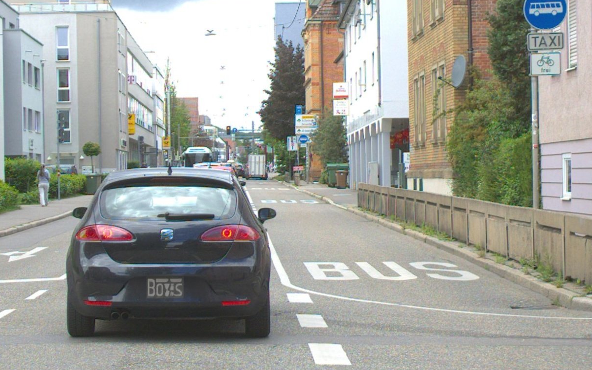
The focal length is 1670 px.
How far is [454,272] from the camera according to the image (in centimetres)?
2380

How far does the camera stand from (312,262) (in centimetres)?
2618

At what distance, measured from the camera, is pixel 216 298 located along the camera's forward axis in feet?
43.2

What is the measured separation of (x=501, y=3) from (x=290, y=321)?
2818cm

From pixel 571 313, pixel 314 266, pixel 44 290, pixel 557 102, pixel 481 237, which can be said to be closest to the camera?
pixel 571 313

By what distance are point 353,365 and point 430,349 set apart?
1344mm

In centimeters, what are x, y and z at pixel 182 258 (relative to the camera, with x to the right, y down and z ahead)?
(-90, 57, 1318)

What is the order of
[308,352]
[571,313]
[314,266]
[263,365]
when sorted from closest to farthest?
[263,365]
[308,352]
[571,313]
[314,266]

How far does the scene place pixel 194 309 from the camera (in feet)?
43.0

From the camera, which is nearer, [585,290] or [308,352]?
[308,352]

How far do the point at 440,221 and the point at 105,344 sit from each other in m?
21.7

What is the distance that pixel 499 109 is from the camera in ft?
132

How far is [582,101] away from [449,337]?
1481 centimetres

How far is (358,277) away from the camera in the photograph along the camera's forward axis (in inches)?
894

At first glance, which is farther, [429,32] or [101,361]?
[429,32]

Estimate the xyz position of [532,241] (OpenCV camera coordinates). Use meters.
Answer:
(3.32, 0.78, 23.51)

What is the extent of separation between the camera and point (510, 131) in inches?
1473

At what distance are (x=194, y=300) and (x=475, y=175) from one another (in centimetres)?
2873

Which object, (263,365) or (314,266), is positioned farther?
(314,266)

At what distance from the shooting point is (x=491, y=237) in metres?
27.6

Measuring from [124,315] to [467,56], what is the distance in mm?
31079

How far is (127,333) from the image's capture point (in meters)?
13.3

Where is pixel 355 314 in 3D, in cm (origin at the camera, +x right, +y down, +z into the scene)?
(61, 132, 1715)
